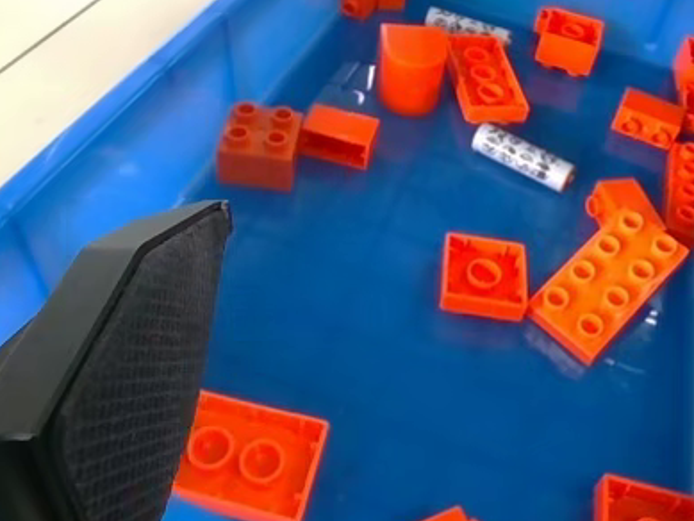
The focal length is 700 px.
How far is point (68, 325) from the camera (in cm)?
6.5
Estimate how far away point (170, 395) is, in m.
0.078
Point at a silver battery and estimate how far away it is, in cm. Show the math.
Pixel: (509, 150)
Opposite edges: (475, 133), (569, 180)
Size in the image = sqrt((569 - 475)^2 + (180 - 133)^2) = 105 px
Actual size: about 4.5 cm
Depth = focal length * actual size / size in the image = 700 * 4.5 / 105 = 30.0 cm
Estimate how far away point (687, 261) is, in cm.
27.8
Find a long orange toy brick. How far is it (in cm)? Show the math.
Pixel: (596, 293)
Opposite edges: (576, 254), (637, 309)
Size in the image = sqrt((637 - 576)^2 + (309 - 254)^2) = 82 px
Actual size: about 2.8 cm
Depth = focal length * actual size / size in the image = 700 * 2.8 / 82 = 23.9 cm
